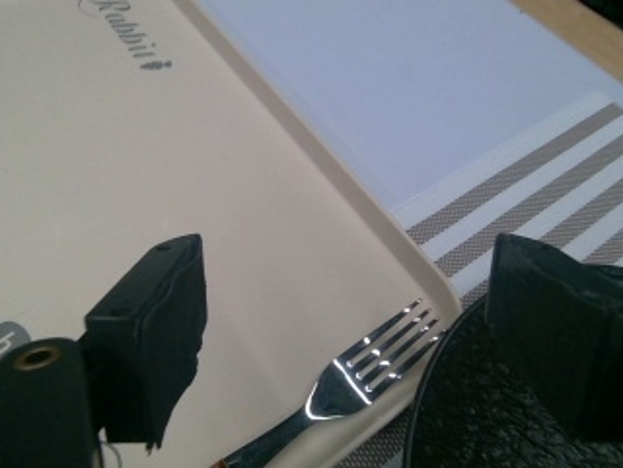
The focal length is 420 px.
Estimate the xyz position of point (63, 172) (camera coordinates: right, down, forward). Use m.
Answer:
(-0.136, -0.034, 0.230)

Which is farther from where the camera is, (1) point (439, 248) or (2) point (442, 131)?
(2) point (442, 131)

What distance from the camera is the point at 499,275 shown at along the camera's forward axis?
94 mm

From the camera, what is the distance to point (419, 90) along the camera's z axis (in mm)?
292

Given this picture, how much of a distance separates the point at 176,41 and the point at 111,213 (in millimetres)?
142

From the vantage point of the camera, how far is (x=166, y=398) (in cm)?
7.4

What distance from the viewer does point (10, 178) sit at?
8.88 inches

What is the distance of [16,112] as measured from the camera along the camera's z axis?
0.249 metres

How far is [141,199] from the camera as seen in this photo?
8.90 inches

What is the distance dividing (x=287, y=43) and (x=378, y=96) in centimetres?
8.0

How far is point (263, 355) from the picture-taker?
0.627ft

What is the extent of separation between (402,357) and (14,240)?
0.197 m

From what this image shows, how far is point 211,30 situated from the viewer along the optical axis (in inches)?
11.39

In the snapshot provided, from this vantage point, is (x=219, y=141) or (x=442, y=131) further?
(x=442, y=131)

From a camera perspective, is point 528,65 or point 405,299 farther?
point 528,65

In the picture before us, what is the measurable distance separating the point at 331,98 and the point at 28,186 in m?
0.186

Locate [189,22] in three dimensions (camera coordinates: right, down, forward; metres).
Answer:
(-0.087, -0.152, 0.302)

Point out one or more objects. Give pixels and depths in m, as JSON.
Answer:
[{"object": "black plate", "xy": [501, 410], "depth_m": 0.176}]
